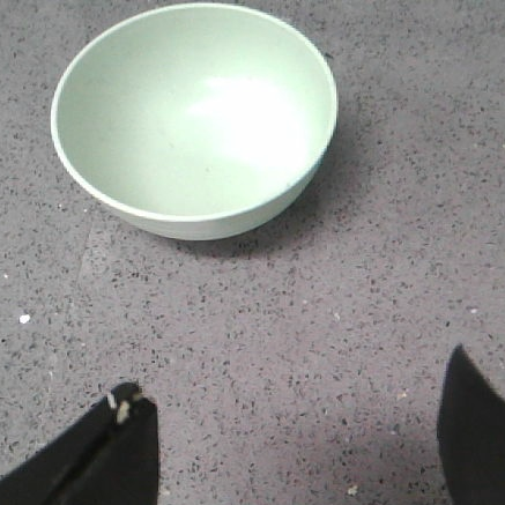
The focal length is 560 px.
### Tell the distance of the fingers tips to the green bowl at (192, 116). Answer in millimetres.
247 millimeters

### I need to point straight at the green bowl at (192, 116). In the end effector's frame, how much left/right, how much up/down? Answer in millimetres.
left: 54 millimeters, up: 36 millimeters

